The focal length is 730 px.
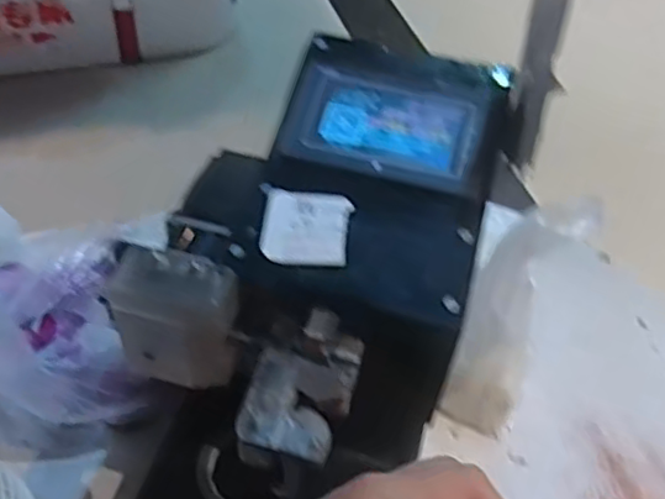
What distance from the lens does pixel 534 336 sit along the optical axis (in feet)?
3.227

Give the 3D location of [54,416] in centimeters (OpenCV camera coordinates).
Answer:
(-28.6, 17.2, 73.7)

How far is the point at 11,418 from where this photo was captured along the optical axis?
0.785 metres

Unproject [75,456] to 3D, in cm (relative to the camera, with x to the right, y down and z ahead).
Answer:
(-27.0, 21.8, 75.3)

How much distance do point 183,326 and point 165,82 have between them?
2141 mm

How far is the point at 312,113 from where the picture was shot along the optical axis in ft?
1.719

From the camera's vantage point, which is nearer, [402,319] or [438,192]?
[402,319]

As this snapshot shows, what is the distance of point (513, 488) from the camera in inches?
30.72

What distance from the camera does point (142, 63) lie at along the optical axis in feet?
7.846

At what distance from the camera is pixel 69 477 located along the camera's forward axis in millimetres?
746

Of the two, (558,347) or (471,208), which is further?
(558,347)

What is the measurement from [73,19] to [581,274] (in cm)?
181.6

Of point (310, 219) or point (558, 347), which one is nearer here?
point (310, 219)

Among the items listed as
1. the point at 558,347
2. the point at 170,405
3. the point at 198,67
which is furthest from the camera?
the point at 198,67

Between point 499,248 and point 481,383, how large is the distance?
0.524ft

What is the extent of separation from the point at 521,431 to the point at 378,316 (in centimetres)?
44.2

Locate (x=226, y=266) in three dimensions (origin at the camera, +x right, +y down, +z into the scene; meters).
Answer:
(-0.065, 0.010, 0.444)

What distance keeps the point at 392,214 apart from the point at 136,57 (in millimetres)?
2090

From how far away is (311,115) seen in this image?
52.4cm

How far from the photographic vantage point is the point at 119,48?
7.627ft

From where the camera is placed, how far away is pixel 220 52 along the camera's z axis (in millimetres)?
2488

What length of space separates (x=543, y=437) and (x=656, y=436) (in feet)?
0.577

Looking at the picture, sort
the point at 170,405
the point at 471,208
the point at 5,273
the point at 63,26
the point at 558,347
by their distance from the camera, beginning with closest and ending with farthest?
1. the point at 471,208
2. the point at 170,405
3. the point at 5,273
4. the point at 558,347
5. the point at 63,26
